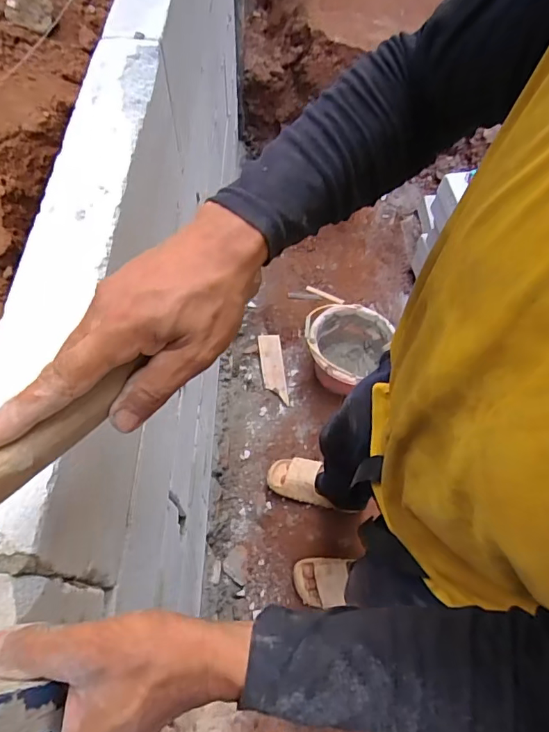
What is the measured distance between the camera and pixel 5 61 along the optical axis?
3.889 feet

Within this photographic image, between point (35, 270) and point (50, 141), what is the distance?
33.93 inches

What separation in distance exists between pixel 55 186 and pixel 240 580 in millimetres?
1140

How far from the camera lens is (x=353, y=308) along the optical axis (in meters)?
1.573

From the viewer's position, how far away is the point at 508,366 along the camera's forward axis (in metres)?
0.251

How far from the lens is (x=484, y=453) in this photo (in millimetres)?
270

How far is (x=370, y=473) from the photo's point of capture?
552mm

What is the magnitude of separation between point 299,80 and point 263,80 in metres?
0.142

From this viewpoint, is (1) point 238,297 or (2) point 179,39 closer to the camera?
(1) point 238,297

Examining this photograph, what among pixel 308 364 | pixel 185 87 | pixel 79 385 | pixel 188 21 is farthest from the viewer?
pixel 308 364

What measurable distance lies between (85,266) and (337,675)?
14.45 inches

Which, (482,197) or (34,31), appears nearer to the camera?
(482,197)

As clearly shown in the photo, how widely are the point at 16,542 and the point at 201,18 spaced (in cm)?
124.8

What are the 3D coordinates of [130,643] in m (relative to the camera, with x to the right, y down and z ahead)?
(-0.082, 0.158, 0.271)

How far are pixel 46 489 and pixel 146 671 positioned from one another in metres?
0.135

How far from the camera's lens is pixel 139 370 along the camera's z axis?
0.944 ft

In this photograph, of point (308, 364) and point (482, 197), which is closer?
point (482, 197)

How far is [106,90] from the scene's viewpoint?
541mm

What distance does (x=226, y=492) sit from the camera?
1392 mm

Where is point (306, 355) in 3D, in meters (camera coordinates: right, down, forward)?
(0.114, -0.036, 1.680)

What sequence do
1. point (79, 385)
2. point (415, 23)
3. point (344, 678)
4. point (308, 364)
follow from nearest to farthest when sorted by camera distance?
point (79, 385) < point (344, 678) < point (308, 364) < point (415, 23)

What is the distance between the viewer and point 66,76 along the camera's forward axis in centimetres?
121.8

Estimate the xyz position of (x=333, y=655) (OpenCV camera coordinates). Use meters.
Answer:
(0.037, 0.180, 0.295)
